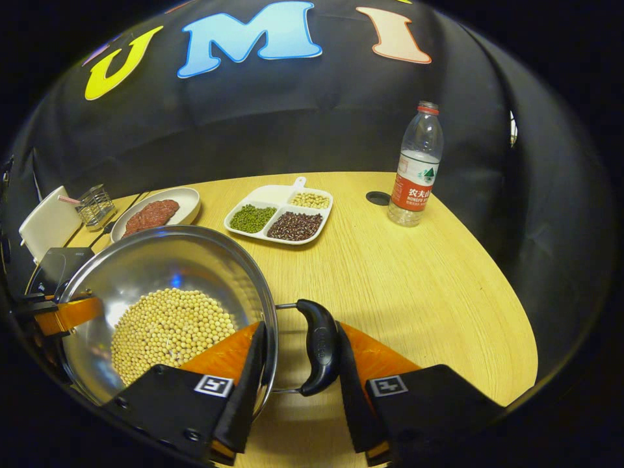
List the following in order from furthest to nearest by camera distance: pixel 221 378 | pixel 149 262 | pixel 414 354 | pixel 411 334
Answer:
1. pixel 149 262
2. pixel 411 334
3. pixel 414 354
4. pixel 221 378

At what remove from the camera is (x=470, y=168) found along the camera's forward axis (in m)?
0.507

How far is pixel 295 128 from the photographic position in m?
0.451

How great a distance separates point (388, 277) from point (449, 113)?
569 millimetres

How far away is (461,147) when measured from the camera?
0.467 meters

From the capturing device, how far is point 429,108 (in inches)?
8.29

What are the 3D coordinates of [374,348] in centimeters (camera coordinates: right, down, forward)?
(3.8, 7.5, 10.1)

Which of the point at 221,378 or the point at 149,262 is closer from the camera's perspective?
the point at 221,378

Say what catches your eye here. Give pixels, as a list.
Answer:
- water bottle [416,166]

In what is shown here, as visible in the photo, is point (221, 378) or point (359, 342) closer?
point (221, 378)

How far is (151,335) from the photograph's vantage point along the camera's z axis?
15.4cm

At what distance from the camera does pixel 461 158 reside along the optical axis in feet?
1.610

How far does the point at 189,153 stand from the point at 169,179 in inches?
4.78

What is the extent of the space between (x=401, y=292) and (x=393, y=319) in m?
0.042

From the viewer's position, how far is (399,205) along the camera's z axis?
1.027 feet

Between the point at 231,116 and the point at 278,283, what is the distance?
18.06 inches

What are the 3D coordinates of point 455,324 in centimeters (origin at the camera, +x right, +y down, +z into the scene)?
(16.7, 11.5, 17.7)

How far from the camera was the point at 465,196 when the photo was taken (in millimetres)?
583
